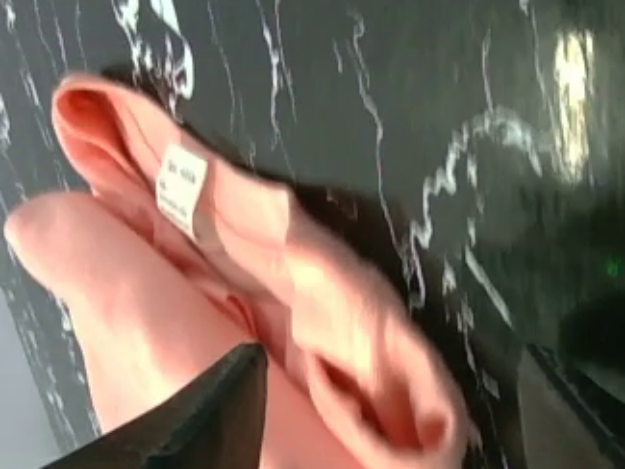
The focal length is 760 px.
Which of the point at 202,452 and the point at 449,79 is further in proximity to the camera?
the point at 449,79

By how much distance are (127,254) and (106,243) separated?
1.3cm

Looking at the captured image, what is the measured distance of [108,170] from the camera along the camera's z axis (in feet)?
1.012

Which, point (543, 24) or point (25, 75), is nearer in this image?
point (543, 24)

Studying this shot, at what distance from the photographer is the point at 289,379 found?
0.721 ft

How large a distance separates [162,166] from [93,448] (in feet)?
0.575

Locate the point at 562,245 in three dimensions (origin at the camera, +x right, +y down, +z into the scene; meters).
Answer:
(0.047, 0.002, 0.137)

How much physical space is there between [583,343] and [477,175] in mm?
39

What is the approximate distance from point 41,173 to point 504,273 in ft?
1.236

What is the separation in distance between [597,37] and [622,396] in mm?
67

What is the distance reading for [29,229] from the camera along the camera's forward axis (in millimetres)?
304

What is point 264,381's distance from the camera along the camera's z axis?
0.461 feet

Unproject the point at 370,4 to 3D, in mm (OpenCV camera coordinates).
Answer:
(13, -49, 162)

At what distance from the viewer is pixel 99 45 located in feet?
1.018

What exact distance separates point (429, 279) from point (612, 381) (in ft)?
0.168

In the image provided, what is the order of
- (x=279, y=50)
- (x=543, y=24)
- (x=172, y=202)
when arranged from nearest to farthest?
(x=543, y=24), (x=279, y=50), (x=172, y=202)

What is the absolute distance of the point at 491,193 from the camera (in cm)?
14.9

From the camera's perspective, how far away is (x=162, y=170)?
262mm

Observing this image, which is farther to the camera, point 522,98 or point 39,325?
point 39,325

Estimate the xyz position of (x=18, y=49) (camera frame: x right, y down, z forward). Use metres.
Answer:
(-0.153, -0.097, 0.417)

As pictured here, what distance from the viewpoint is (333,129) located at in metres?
0.190

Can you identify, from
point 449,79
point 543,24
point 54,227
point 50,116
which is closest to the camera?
point 543,24

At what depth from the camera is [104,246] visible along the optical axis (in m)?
0.278
